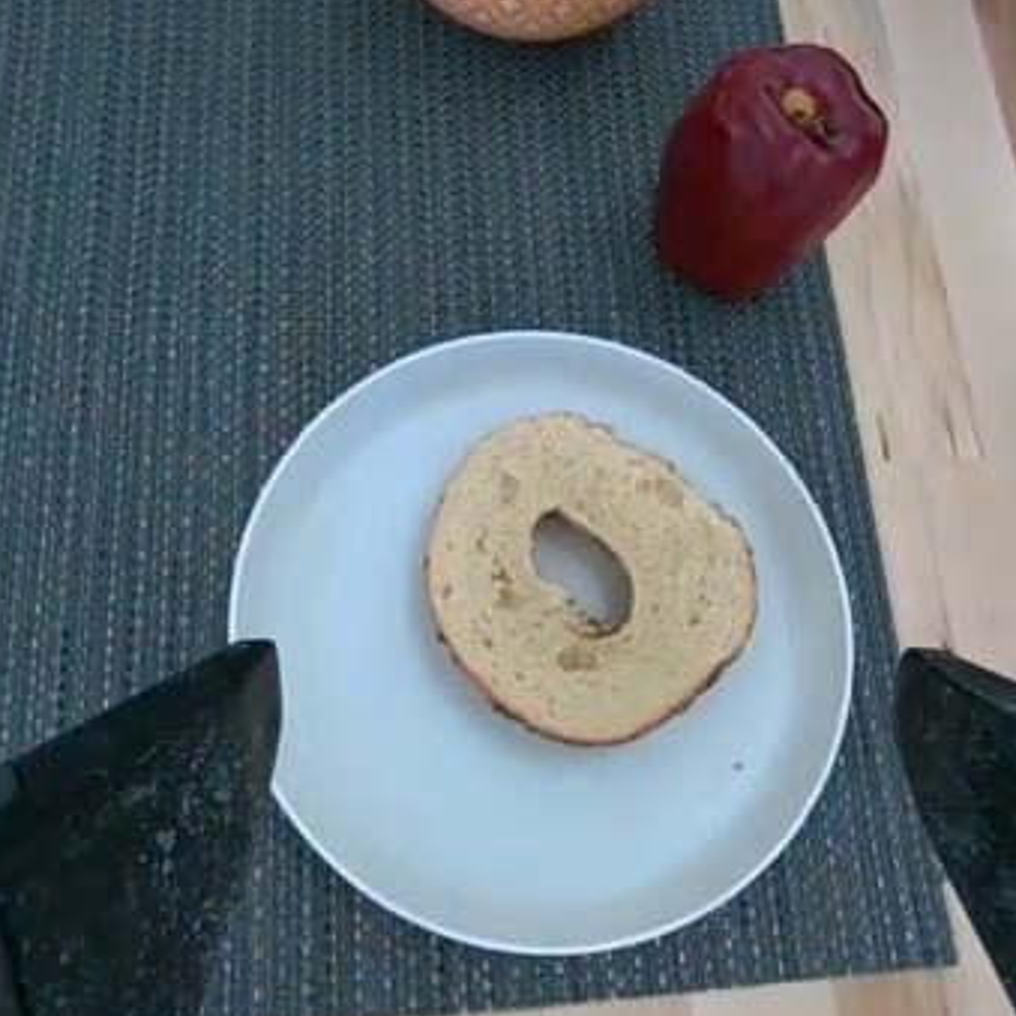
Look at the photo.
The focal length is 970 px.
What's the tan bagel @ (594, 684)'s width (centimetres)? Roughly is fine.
10cm
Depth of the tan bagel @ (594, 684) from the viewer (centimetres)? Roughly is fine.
29cm
